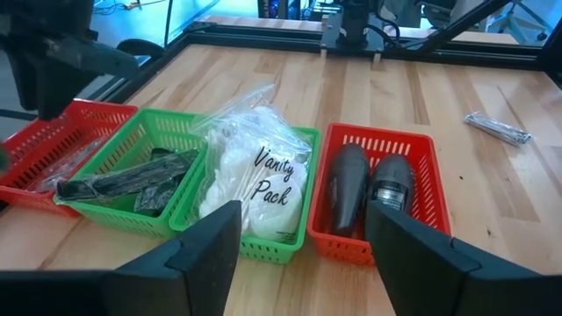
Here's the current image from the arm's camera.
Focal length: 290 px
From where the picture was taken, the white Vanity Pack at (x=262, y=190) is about 23.5 cm away.
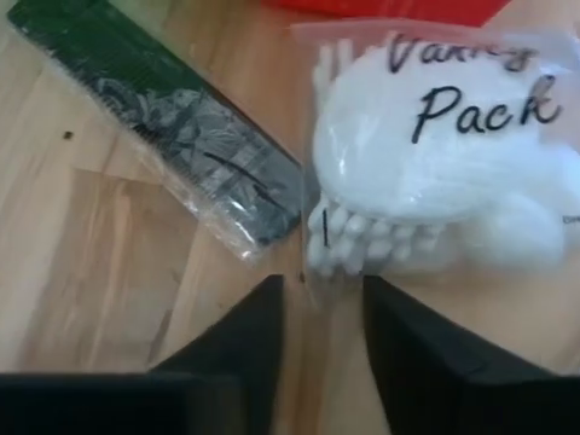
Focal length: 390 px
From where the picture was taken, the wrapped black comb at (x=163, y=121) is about 12.6 cm away.
